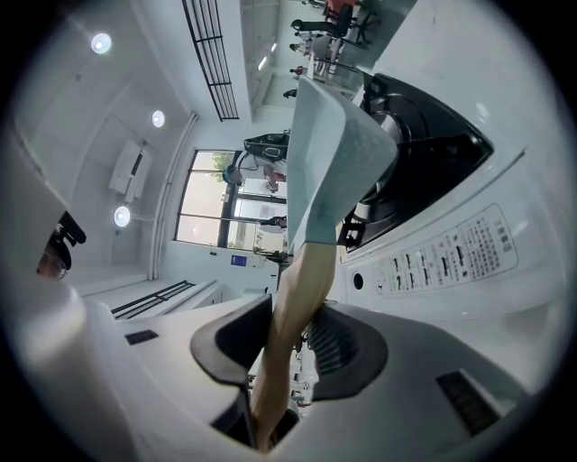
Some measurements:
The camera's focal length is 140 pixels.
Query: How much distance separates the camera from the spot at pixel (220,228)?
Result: about 3.91 m
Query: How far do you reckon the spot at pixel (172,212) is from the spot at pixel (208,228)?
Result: about 1.41 m
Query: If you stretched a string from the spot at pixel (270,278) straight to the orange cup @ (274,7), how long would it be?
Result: I'd need a view that shows the orange cup, and this one doesn't.
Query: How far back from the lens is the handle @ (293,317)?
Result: about 0.08 m
